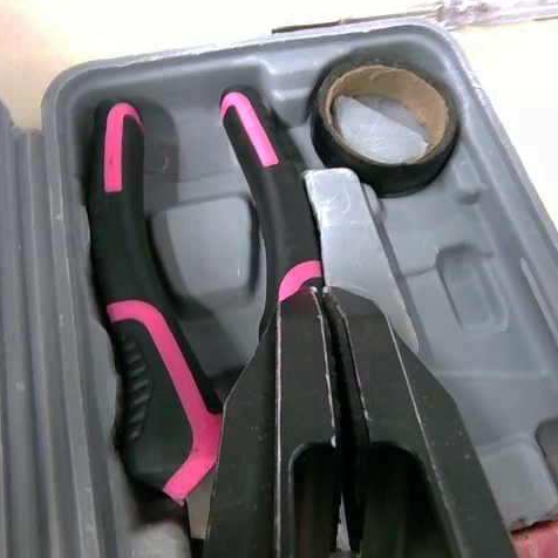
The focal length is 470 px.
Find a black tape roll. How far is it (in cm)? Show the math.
Location: (394, 80)
Edge pixels: (319, 88), (447, 158)
Size in the image = sqrt((447 - 319)^2 + (158 - 88)^2) = 146 px
Actual size ≈ 3.9 cm
Distance = focal length * actual size / size in the image = 470 * 3.9 / 146 = 12.6 cm
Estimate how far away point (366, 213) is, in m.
0.11
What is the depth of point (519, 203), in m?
0.12
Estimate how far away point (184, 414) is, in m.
0.09
